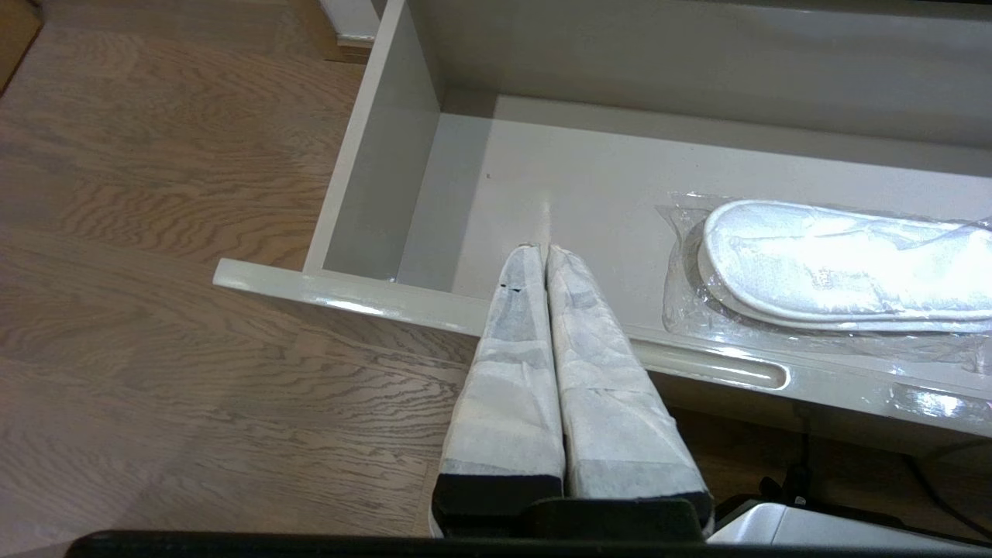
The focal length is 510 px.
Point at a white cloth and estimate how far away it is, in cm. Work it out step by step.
Pixel: (814, 268)
Opposite edges: (840, 329), (854, 213)
Size in pixels = √((854 − 840)² + (329 − 213)²) = 117 px
True size ≈ 11.2 cm
Distance from the camera = focal length × true size ÷ size in pixels = 510 × 11.2 ÷ 117 = 48.8 cm
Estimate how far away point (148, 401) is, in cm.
97.0
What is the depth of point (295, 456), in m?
0.89
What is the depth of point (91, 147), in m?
1.15
